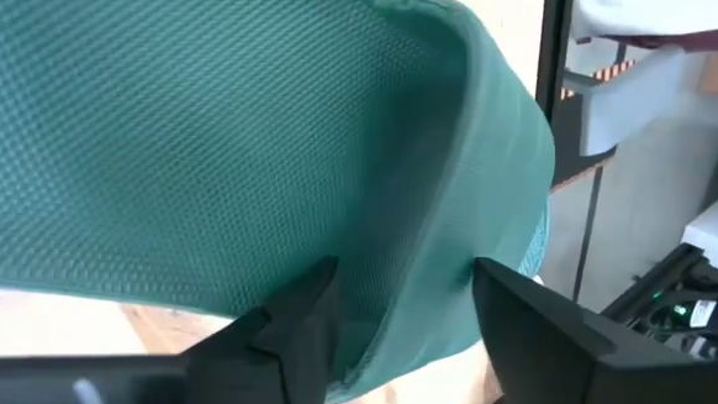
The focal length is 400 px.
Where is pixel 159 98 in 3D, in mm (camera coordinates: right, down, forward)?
(-42, -22, 84)

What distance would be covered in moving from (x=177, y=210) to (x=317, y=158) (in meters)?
0.04

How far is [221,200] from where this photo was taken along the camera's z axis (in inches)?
3.80

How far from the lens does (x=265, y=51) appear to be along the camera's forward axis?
0.09 meters

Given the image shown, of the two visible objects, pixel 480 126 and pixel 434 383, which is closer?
pixel 480 126

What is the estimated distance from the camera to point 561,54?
0.20 meters

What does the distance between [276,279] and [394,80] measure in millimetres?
61

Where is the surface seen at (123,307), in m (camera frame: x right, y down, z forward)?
(-0.071, 0.032, 0.122)

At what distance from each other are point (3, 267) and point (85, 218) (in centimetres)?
1.6

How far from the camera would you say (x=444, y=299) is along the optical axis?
4.08 inches

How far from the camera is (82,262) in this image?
8.7cm

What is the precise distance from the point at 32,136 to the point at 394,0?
79mm

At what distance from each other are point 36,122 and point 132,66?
2.0cm

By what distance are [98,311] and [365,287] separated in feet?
0.26

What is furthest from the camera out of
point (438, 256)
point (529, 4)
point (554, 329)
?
point (529, 4)

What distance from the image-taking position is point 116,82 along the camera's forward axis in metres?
0.08

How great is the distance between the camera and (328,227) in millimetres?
111

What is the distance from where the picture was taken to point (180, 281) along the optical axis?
0.10m

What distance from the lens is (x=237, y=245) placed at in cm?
10.1

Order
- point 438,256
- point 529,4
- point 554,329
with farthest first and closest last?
point 529,4
point 438,256
point 554,329

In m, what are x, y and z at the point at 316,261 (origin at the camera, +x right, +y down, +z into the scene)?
(-0.012, 0.016, 0.111)

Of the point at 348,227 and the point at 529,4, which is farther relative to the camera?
the point at 529,4

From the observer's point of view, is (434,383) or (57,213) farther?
(434,383)
